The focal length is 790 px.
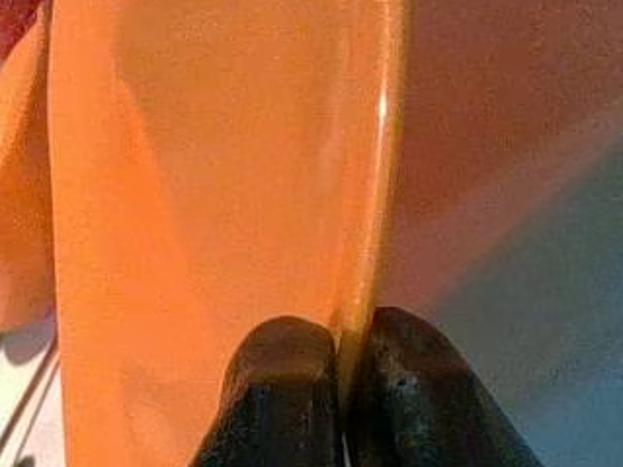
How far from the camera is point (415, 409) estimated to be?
0.239ft

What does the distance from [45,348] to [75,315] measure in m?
0.082

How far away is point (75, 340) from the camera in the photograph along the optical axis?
9.71 inches

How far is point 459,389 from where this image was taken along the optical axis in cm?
7.4

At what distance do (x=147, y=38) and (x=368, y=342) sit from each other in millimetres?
158

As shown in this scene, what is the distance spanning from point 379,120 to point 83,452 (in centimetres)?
18.1

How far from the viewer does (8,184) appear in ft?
0.888

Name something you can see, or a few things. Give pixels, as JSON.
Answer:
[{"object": "orange plate", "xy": [223, 155]}]

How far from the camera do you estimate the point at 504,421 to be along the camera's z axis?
0.073m

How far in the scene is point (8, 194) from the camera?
10.70 inches

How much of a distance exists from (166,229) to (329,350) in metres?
0.136

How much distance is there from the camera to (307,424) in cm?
6.9

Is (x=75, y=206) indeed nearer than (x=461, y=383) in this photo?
No

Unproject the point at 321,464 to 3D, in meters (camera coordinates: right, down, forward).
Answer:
(0.001, 0.020, 0.066)

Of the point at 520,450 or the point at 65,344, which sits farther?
the point at 65,344

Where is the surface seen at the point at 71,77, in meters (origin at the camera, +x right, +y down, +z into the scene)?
(-0.079, -0.051, 0.256)

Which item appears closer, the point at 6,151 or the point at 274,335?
the point at 274,335

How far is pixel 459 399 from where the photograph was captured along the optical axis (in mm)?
73
